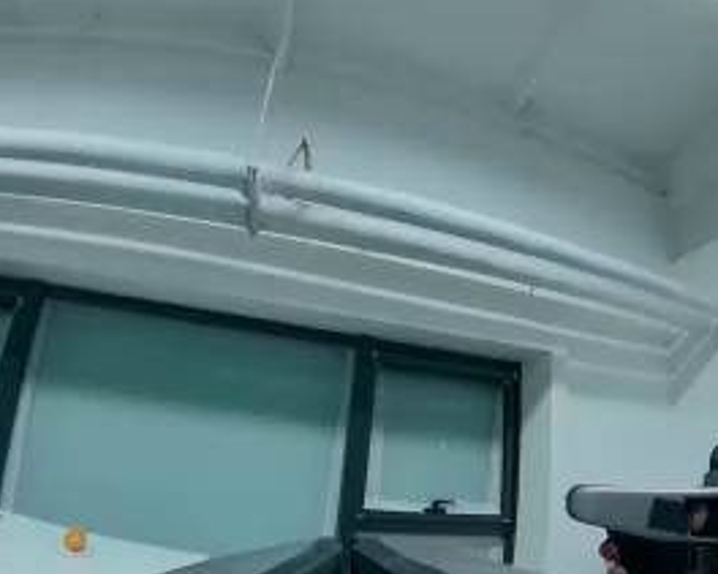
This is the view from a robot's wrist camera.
Measured from the camera, is the food at (74, 539) farther than the table at (1, 556)?
Options: No | Yes
Answer: Yes
what is distance between the table at (1, 556) and the food at (74, 539)
Options: 0.15 meters | 0.40 meters | 0.09 meters | 0.24 meters
Answer: 0.24 meters
i need the depth for point (681, 363)
Options: 1.15 meters | 1.61 meters | 2.25 meters
Answer: 2.25 meters
What distance separates point (621, 406) from the camera?
Options: 3.66 meters | 2.07 meters | 1.17 meters | 6.47 meters
Answer: 2.07 meters
Could you estimate how far point (319, 77) is from the camera?
Options: 2.25 meters | 4.35 meters | 8.43 meters | 16.35 meters
Answer: 2.25 meters
Say the depth of point (659, 178).
Options: 3.95 meters | 5.66 meters | 2.76 meters
Answer: 2.76 meters
Depth order question: does point (284, 447) come after point (496, 398) going away from the camera?
Options: Yes | No
Answer: No
i need the depth for point (654, 471)
Options: 1.09 meters | 1.96 meters
Answer: 1.96 meters
